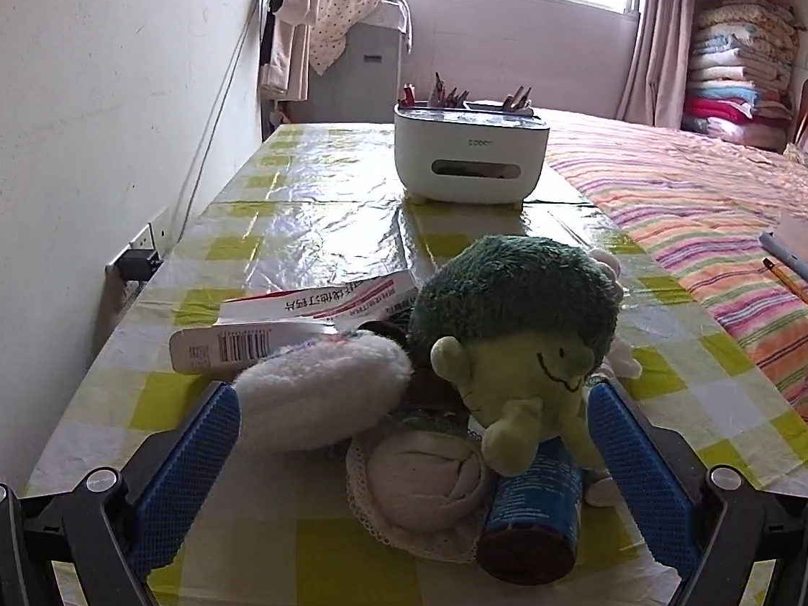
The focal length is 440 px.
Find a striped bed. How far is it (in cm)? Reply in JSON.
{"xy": [769, 199], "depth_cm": 81.7}
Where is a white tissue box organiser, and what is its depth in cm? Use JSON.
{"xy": [471, 148], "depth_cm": 52.8}
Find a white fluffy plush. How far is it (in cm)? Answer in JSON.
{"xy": [316, 393], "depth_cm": 18.7}
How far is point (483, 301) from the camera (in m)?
0.19
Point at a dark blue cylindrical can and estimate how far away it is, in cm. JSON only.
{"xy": [529, 522], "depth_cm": 15.2}
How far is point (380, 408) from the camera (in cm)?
19.8
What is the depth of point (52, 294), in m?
0.45
